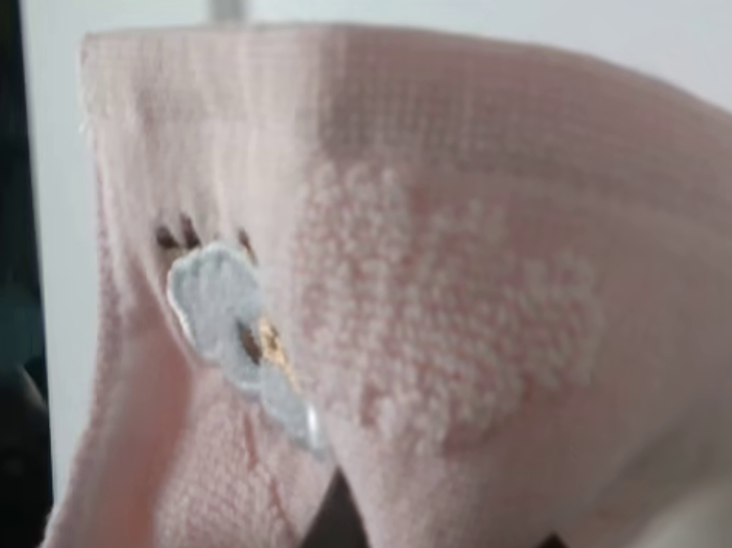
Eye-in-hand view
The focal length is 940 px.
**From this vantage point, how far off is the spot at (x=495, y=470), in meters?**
0.090 meters

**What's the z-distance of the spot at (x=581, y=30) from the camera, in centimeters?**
22.0 centimeters

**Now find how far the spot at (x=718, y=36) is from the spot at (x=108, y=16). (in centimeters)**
35.9 centimeters

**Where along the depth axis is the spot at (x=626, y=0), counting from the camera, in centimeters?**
20.8 centimeters

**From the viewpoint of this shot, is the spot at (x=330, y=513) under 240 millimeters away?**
yes

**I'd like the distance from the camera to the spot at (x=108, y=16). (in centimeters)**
47.7 centimeters

